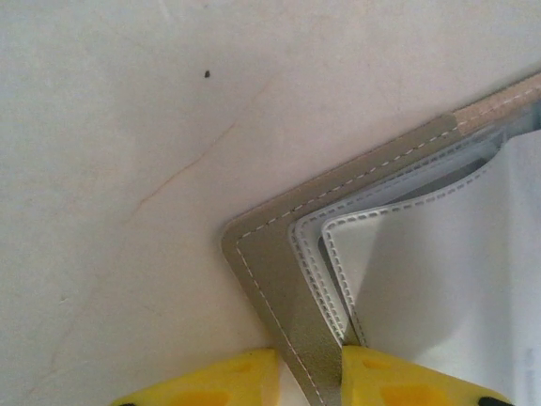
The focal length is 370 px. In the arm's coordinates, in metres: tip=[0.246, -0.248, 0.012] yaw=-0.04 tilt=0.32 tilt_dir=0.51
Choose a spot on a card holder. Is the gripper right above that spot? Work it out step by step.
Card holder: at (272, 283)
Where the gripper would land: (307, 362)
Error right in the picture ≈ -0.008 m
Error up in the picture ≈ 0.026 m
Picture right, in the arm's axes = (cos(yaw), sin(yaw)) = (cos(-0.04), sin(-0.04)) = (0.999, -0.040)
Picture up, in the arm's axes = (-sin(yaw), cos(yaw)) = (0.040, 0.999)
Move = error right × picture right + error up × picture up = -0.008 × (0.999, -0.040) + 0.026 × (0.040, 0.999) = (-0.007, 0.026) m
Goal = tip + move = (0.246, -0.248) + (-0.007, 0.026) = (0.239, -0.222) m
Length of the move = √((-0.007)² + 0.026²) = 0.027 m
Lined up (within 0.02 m)? 0.027 ≥ 0.02, so no
